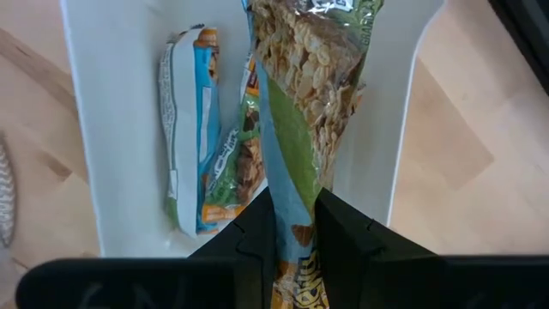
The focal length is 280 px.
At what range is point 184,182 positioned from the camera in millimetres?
163

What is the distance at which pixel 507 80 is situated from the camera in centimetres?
18.7

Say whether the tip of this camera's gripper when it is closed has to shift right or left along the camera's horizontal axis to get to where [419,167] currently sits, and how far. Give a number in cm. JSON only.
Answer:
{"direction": "right", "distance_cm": 9.5}

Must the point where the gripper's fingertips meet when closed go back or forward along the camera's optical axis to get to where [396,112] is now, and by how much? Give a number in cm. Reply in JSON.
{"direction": "forward", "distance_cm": 2.9}

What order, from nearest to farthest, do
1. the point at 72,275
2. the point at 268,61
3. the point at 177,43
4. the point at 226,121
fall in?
the point at 72,275 → the point at 268,61 → the point at 177,43 → the point at 226,121

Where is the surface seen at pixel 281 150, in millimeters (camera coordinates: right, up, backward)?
(2, 1, -75)

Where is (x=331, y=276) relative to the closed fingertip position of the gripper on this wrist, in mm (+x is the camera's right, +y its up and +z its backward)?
(6, -17, 28)

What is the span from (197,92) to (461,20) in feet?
0.56

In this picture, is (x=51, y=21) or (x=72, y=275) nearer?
(x=72, y=275)

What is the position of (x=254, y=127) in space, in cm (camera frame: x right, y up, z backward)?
(-1.1, 1.5, -15.8)

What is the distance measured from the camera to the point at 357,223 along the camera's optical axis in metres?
0.07

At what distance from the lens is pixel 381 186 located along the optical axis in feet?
0.51

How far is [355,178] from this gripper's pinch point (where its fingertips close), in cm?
9.4

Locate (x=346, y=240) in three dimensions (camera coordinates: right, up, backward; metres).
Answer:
(0.018, -0.021, -0.069)

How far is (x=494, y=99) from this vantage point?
19.1 cm

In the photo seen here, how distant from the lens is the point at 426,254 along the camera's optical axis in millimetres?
59

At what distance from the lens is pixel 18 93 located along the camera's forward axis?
174 mm

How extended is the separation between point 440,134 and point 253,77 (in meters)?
0.14

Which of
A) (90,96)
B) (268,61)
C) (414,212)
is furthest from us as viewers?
(414,212)

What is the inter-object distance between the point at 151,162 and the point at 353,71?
130 mm

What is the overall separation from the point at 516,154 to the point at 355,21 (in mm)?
206

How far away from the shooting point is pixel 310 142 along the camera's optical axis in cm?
7.3

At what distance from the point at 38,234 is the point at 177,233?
0.339ft

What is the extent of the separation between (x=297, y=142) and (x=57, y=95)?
0.18 metres

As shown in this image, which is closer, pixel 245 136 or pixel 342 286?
pixel 342 286

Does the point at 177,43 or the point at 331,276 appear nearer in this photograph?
the point at 331,276

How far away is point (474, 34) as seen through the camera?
7.02 inches
